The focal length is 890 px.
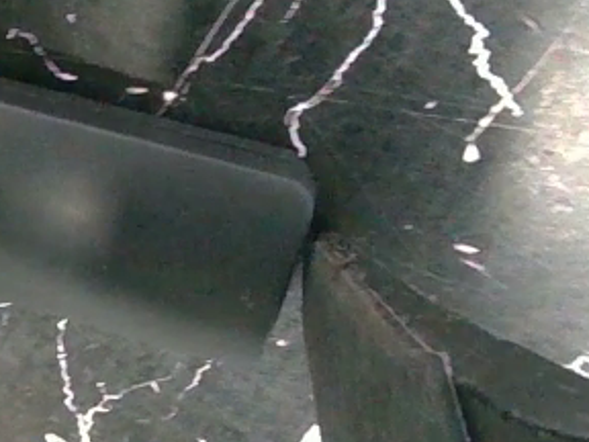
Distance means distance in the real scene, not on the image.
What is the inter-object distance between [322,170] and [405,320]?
4.6 cm

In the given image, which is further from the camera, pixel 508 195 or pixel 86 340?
pixel 86 340

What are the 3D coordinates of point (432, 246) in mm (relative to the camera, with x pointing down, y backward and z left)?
(4, -152, -22)

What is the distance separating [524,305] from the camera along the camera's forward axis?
157mm

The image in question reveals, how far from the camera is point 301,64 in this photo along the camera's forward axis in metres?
0.136

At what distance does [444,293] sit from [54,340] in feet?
0.251

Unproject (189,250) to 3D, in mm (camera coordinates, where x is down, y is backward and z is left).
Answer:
(5, -142, 17)

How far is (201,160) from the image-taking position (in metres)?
0.136

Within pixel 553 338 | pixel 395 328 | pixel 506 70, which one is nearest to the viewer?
pixel 395 328

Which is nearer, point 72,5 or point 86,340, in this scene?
point 72,5

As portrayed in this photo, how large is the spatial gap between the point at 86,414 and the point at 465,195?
93mm

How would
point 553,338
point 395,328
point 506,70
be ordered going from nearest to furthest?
1. point 395,328
2. point 506,70
3. point 553,338

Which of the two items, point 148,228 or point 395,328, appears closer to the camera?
point 395,328

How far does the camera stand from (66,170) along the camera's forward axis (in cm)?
13.7

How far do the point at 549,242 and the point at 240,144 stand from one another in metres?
0.051

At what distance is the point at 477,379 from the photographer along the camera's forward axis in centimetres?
8.8

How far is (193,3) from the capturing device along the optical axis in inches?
5.22

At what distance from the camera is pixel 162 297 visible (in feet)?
0.482

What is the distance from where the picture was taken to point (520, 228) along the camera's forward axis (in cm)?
14.8

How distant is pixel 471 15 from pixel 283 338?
6.9 cm

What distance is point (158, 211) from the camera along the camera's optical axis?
5.50 inches

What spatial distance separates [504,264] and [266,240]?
4.0 centimetres

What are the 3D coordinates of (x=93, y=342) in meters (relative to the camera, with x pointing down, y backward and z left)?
(0.024, -0.175, 0.040)
